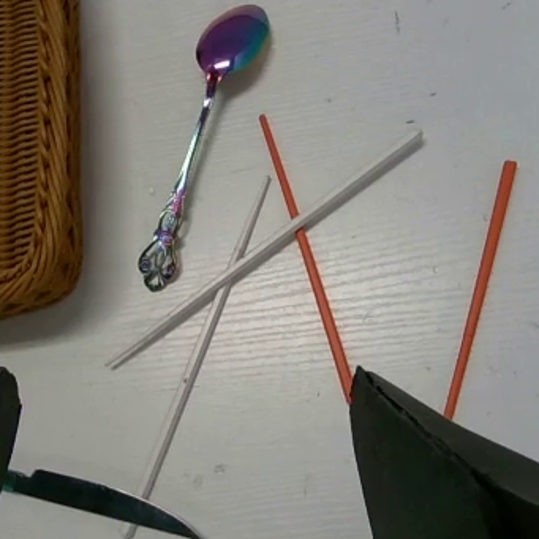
The gripper's remaining advance to be level with the purple-bowled spoon @ (233,40) is 301 mm.
Relative to the end effector, the purple-bowled spoon @ (233,40) falls on the right.
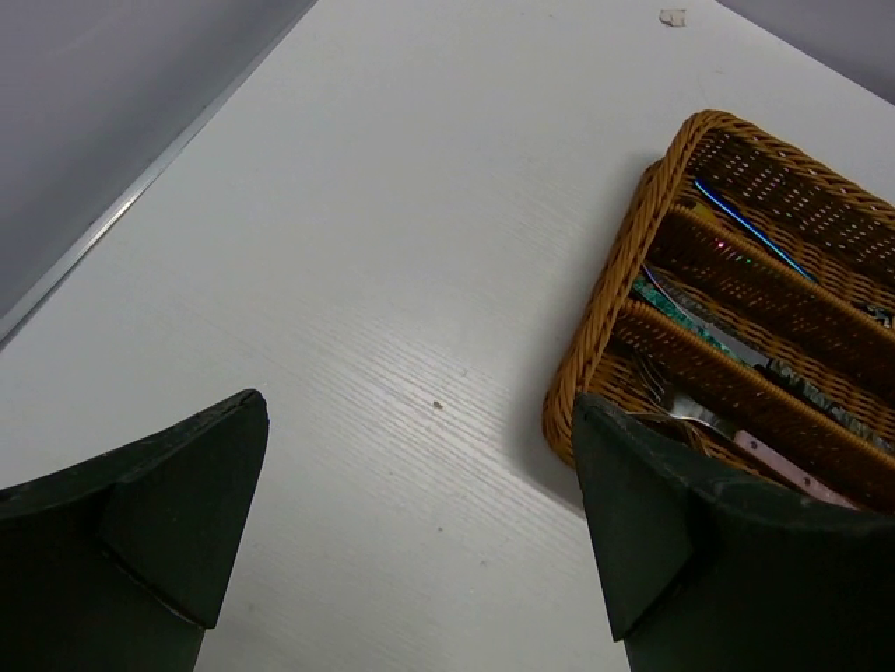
The gripper's remaining advance to be level with the tray @ (602,322) is 143 mm.
Relative to the end effector, the tray @ (602,322) falls on the right.
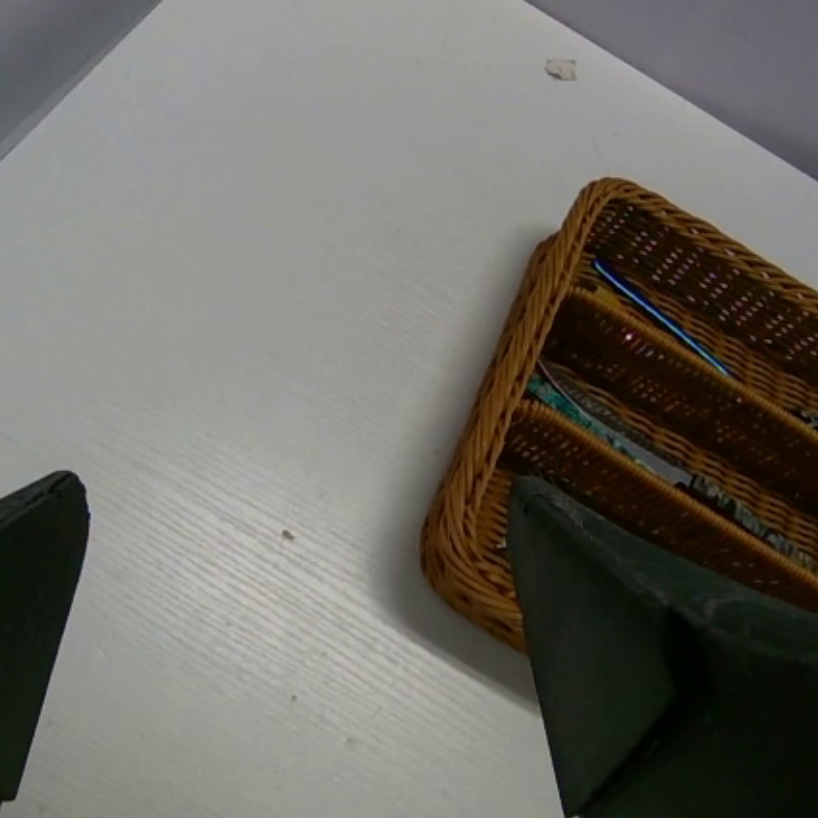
The gripper's remaining advance to be level with the tray @ (473,514) is 107 mm.
Relative to the end effector, the tray @ (473,514) falls on the right.
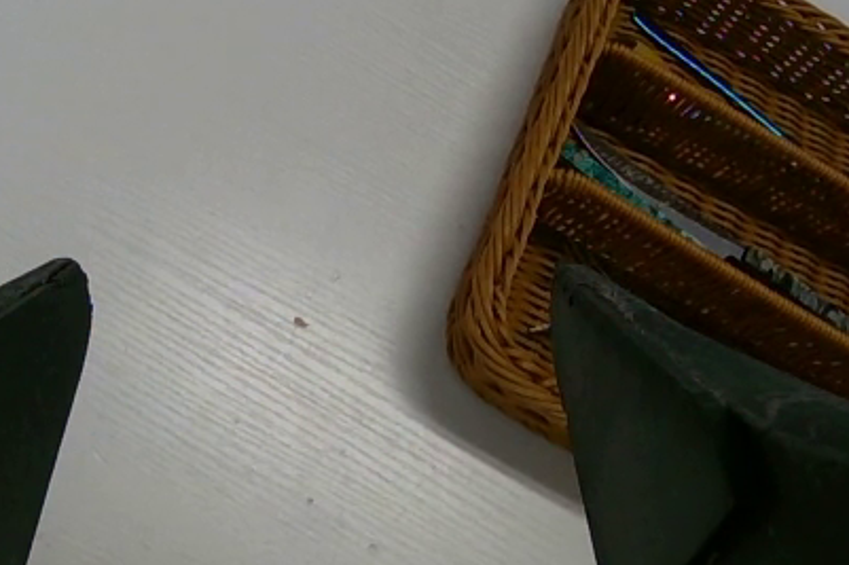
The gripper's remaining advance to be level with the tray @ (500,284) is 115 mm.
Relative to the end effector, the tray @ (500,284) falls on the right.
